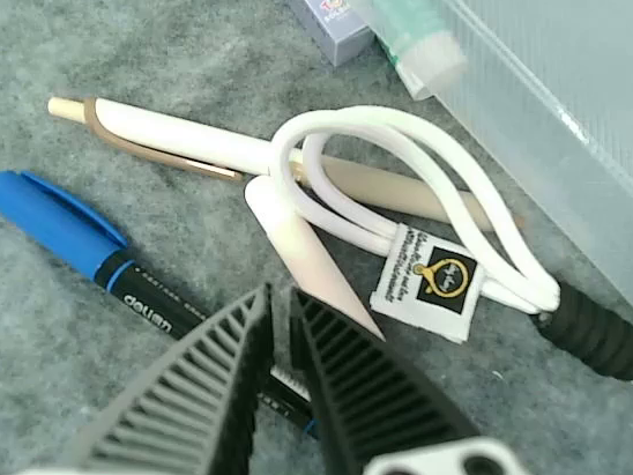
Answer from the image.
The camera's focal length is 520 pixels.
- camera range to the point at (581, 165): 5.8 in.
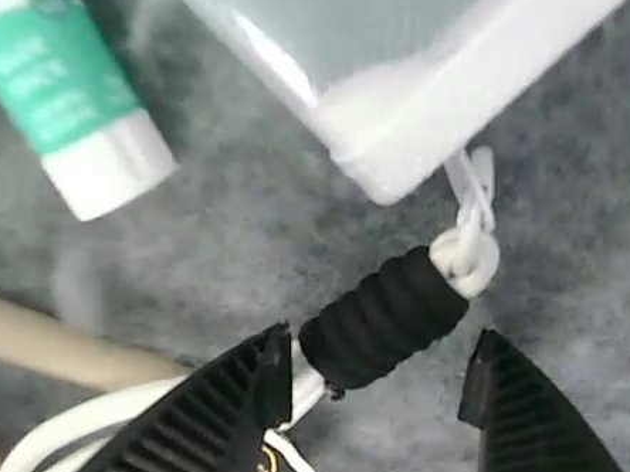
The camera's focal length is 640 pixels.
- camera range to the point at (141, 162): 4.8 in.
